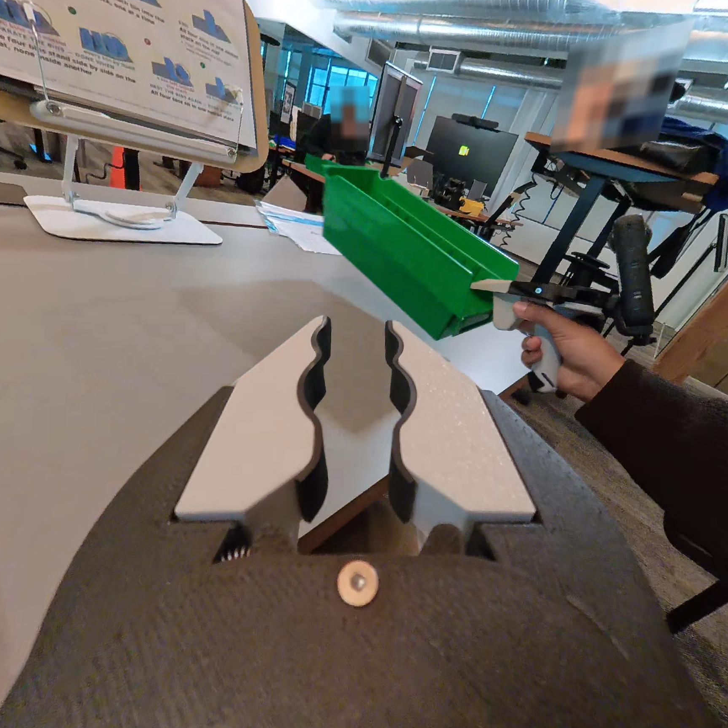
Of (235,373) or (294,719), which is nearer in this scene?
(294,719)

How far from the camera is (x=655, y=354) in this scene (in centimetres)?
370.2

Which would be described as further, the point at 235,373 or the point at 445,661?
the point at 235,373

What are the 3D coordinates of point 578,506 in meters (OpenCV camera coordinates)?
(0.041, 0.027, 0.066)

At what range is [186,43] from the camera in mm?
415

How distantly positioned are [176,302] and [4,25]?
0.950ft

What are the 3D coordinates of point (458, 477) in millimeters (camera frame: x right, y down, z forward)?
(20, 23, 71)

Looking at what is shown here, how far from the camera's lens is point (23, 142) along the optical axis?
3.231 m

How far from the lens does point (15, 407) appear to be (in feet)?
0.703

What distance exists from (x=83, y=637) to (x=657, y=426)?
43.5 cm

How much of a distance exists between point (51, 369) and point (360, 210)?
0.359 meters

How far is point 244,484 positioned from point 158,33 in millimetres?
576

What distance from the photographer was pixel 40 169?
2793 mm

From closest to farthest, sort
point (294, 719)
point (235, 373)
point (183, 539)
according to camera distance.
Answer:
1. point (294, 719)
2. point (183, 539)
3. point (235, 373)

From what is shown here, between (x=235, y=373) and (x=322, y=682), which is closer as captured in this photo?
(x=322, y=682)

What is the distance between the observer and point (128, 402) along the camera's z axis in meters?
0.243

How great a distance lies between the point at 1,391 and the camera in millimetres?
220

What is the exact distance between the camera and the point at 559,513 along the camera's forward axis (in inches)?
2.55

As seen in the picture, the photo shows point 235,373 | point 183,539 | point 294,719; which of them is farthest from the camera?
point 235,373

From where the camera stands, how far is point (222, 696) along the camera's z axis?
4.2 cm

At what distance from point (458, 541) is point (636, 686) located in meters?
0.026

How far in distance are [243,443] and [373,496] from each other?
200 mm

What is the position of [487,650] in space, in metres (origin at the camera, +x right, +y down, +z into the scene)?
(0.016, 0.037, 0.045)
